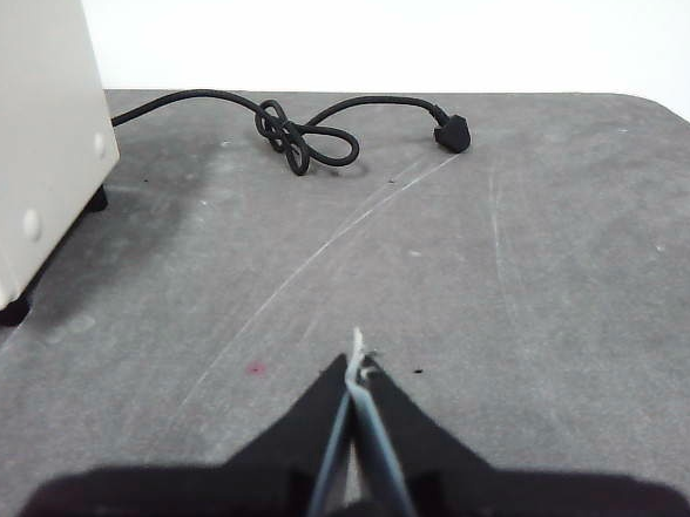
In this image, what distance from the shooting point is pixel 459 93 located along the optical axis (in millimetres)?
714

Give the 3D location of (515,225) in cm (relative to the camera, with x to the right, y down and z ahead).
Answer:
(13.5, -2.6, 41.6)

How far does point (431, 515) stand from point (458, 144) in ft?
1.653

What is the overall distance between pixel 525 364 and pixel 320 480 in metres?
0.235

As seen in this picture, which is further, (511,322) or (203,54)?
(203,54)

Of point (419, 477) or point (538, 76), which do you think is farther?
point (538, 76)

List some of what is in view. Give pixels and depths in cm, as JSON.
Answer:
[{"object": "table", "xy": [358, 219], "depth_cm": 42.4}, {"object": "oven", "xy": [29, 138], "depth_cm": 30.6}]

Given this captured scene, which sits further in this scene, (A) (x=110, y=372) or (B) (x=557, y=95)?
(B) (x=557, y=95)

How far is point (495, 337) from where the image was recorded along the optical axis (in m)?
0.307

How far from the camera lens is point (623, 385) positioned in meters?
0.276

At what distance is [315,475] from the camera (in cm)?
7.6

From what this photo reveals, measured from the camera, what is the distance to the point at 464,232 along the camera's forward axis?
0.408m

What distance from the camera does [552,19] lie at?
0.653 meters

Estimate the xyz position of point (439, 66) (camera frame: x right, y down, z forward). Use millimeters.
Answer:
(123, -252, 694)

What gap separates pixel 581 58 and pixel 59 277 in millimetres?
648

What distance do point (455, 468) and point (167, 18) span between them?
0.716 metres

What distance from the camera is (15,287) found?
29.0cm

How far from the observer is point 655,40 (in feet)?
2.169
